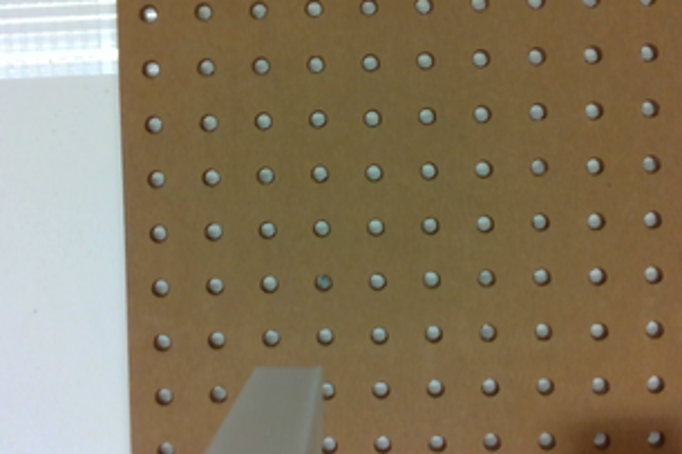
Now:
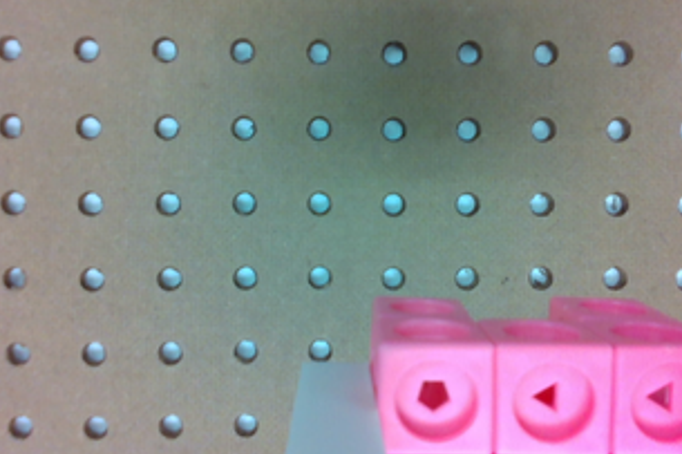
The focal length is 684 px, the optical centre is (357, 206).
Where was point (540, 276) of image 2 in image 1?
out of view
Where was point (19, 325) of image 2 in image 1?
out of view
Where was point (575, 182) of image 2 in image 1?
out of view
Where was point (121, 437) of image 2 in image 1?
out of view
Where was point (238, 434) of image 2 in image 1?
out of view
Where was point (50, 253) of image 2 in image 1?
out of view
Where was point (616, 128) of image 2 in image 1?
out of view
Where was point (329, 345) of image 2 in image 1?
out of view
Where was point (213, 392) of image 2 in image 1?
out of view
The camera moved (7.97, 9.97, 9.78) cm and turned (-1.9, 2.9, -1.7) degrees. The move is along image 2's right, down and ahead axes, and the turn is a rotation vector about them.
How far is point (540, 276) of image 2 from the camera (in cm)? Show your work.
Same point in image 1: out of view, so can't triangulate
Estimated depth ~ 22.9 cm
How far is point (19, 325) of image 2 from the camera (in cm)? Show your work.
Same point in image 1: out of view, so can't triangulate
Estimated depth ~ 22.3 cm
